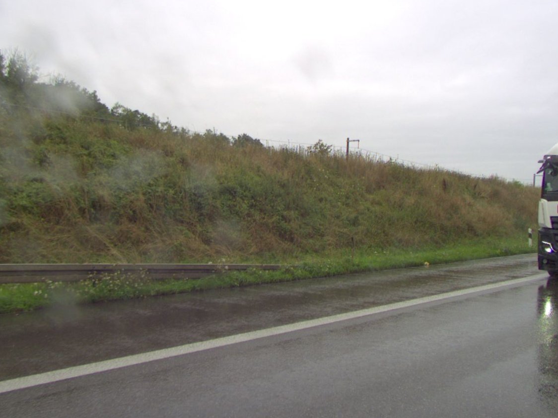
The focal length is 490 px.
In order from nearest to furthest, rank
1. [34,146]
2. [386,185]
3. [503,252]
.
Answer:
[34,146] < [503,252] < [386,185]

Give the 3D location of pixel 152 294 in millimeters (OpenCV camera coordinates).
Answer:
(-2453, 1603, 9344)

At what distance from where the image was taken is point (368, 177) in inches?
1068

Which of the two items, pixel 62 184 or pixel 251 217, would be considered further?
pixel 251 217

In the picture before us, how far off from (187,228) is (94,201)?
2.85 meters

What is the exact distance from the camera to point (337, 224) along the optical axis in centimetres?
2068

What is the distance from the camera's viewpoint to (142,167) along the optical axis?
16.6 metres

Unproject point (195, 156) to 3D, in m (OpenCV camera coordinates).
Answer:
(-3.39, -2.06, 19.70)

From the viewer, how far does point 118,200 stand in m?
13.9

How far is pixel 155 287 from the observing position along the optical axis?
9.46 m

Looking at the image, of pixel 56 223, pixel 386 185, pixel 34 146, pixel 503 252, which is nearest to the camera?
pixel 56 223

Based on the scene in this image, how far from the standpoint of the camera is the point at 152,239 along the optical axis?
45.8 ft

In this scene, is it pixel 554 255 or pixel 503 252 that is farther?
pixel 503 252

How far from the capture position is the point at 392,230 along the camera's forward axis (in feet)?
73.4

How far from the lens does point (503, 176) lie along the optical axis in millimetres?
44945

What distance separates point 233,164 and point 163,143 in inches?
128

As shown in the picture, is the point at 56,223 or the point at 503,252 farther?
the point at 503,252

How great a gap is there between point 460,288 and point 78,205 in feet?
32.1

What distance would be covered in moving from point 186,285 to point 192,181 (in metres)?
7.77

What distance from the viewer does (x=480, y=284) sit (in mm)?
11492

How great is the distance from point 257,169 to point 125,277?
1086 cm

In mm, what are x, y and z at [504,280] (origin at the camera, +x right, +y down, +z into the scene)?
(5279, 1638, 12330)

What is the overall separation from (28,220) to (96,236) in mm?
1747
